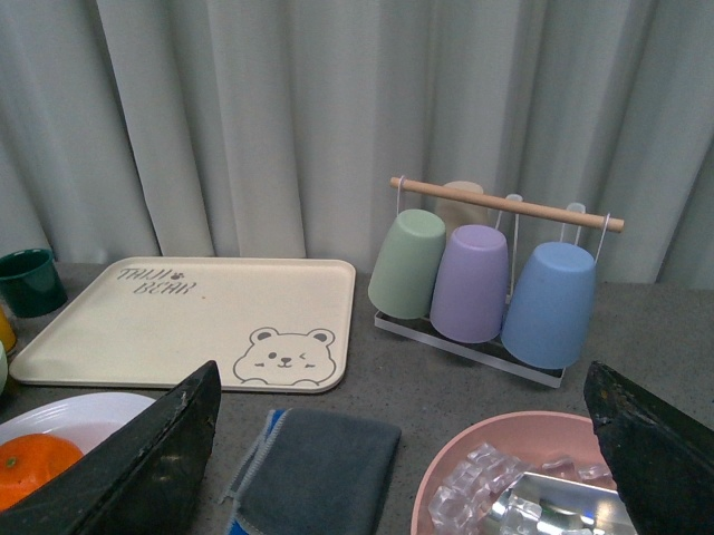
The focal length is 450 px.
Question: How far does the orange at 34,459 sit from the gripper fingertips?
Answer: 379 mm

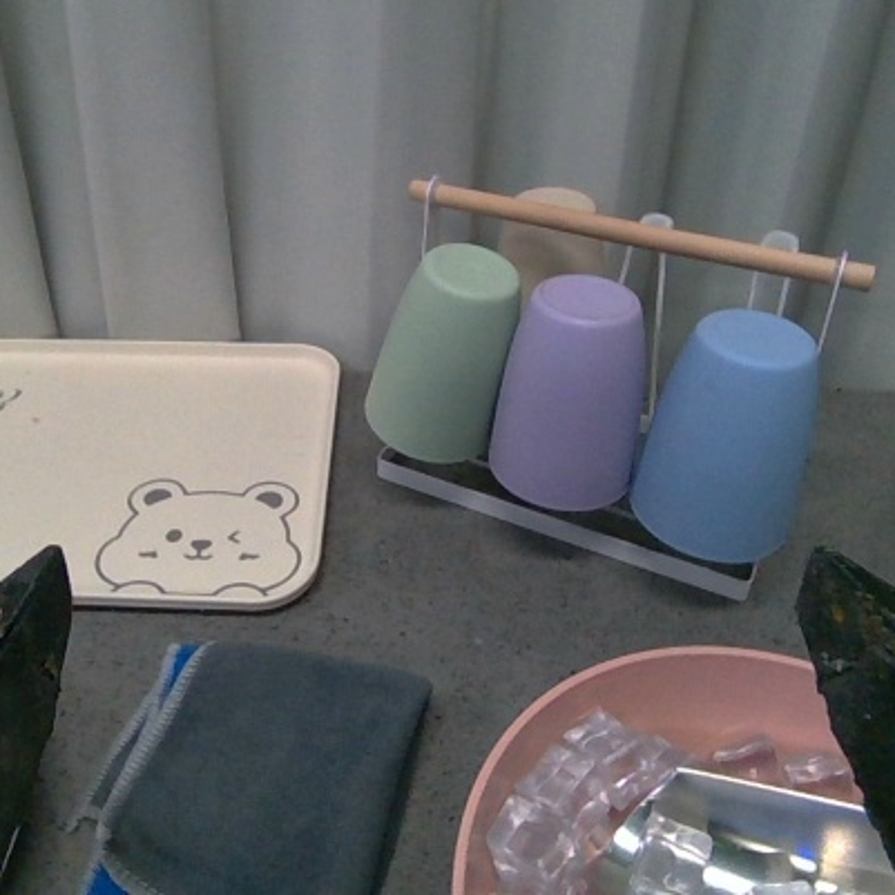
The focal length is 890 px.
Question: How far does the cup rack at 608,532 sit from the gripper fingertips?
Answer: 433 mm

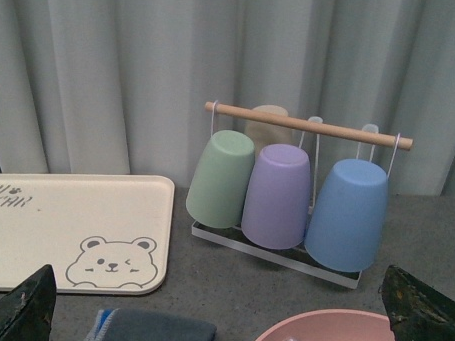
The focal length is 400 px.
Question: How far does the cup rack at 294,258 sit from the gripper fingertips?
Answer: 436 mm

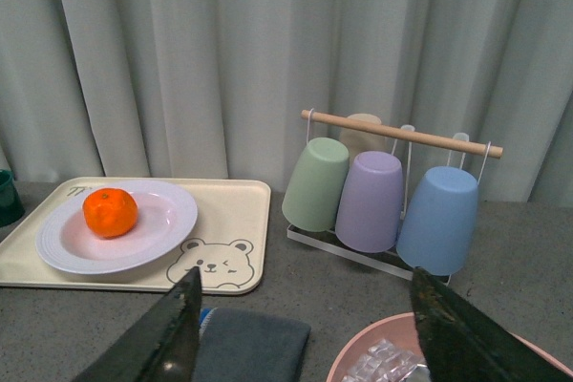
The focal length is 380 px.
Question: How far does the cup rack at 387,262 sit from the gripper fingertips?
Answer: 439 mm

